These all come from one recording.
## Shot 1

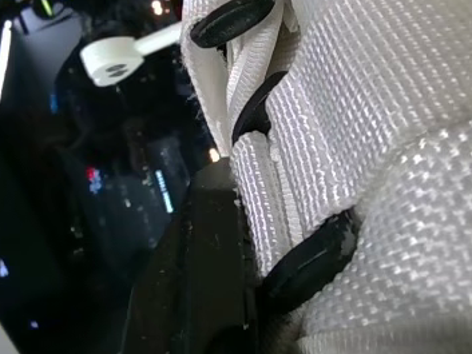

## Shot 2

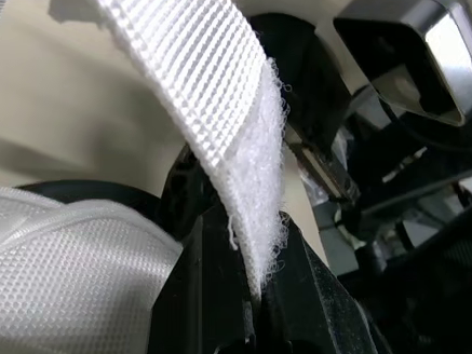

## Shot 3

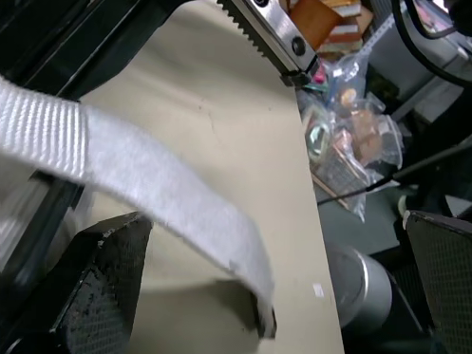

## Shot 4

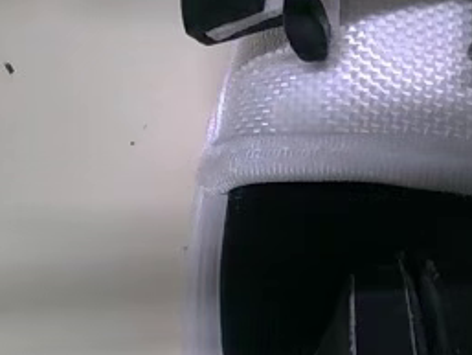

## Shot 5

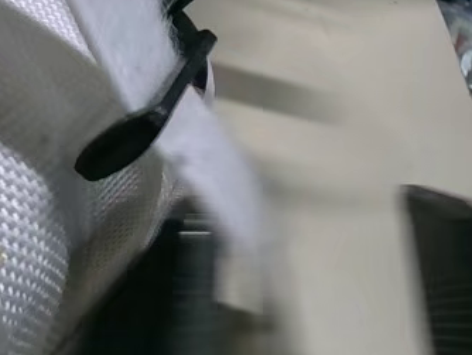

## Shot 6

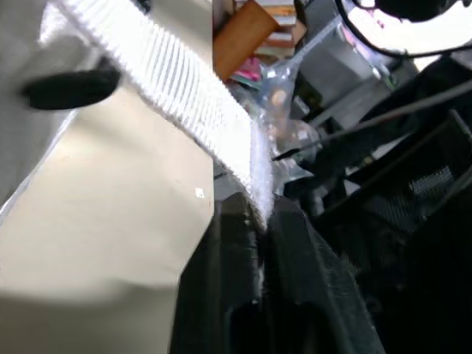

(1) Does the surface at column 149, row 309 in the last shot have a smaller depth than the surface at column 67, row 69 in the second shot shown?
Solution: yes
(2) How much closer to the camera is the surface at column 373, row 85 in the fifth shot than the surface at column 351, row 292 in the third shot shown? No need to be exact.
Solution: 11 centimeters
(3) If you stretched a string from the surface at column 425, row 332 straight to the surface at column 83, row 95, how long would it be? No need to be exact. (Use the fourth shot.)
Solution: 8 centimeters
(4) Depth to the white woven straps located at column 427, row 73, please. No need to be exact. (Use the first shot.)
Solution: 5 centimeters
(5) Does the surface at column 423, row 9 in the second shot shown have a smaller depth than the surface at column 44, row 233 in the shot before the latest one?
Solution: no
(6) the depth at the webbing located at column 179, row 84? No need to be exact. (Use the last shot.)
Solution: 6 centimeters
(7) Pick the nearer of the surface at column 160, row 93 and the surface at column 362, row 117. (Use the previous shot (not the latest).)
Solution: the surface at column 160, row 93
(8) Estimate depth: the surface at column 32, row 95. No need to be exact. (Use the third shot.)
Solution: 6 centimeters
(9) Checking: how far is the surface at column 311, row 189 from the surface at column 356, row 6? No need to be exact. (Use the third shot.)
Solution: 108 centimeters
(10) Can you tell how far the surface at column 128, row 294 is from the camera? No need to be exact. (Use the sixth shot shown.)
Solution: 11 centimeters
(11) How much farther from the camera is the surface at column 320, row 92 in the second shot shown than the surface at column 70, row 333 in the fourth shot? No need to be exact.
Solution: 5 centimeters
